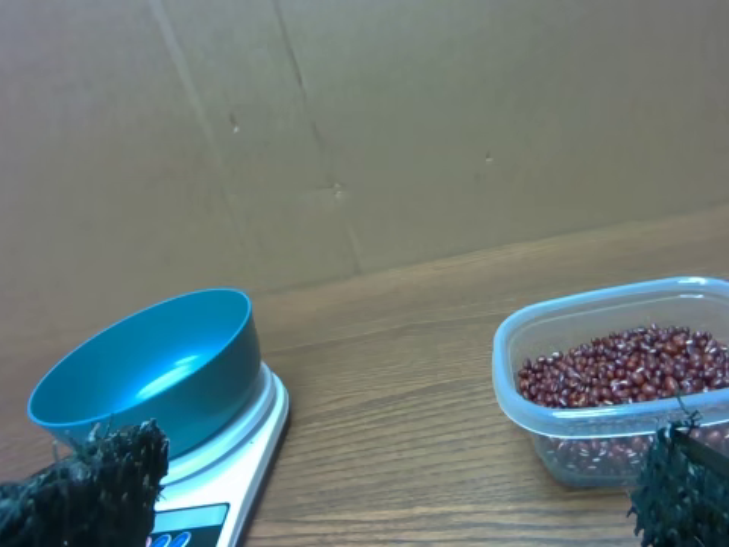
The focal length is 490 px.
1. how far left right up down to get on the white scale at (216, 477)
Approximately 0.138m left and 0.206m down.
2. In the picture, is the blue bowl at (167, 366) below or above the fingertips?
The blue bowl at (167, 366) appears above the fingertips in the picture.
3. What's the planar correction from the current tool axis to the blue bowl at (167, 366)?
Move 0.222m left and 0.194m down.
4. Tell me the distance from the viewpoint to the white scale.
Around 0.348m.
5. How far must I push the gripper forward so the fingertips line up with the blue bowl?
I'd say 0.297m.
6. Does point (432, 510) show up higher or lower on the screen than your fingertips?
Point (432, 510) is lower in the photo.
